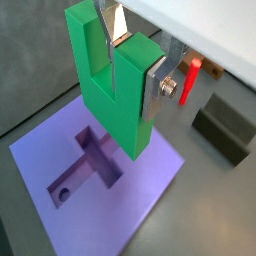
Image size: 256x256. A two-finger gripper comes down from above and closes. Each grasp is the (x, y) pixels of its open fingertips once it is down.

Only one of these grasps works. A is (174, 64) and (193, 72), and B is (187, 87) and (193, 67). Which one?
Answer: B

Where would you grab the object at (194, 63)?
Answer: [[182, 72], [199, 81]]

